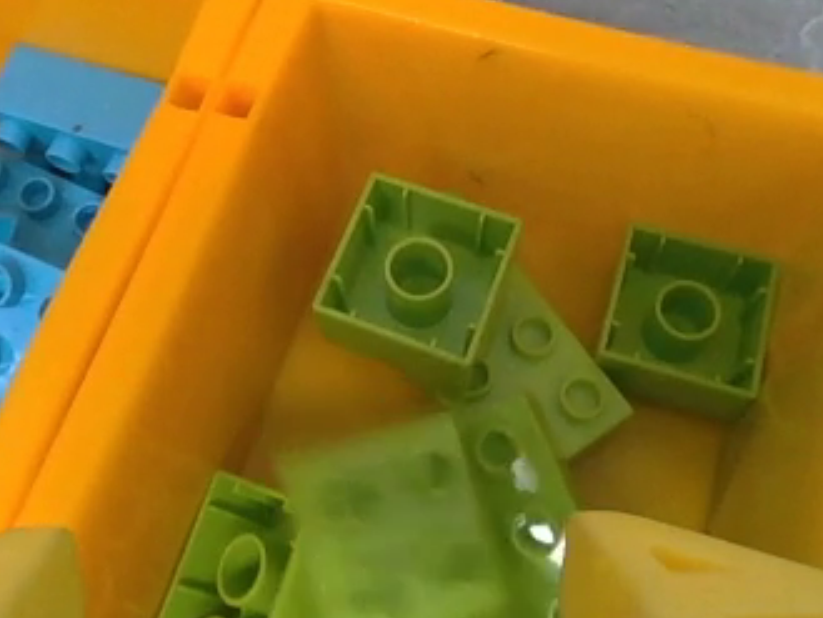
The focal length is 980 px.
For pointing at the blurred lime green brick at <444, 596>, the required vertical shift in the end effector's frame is down.
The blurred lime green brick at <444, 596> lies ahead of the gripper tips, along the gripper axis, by 6.2 cm.
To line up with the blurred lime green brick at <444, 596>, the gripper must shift right.
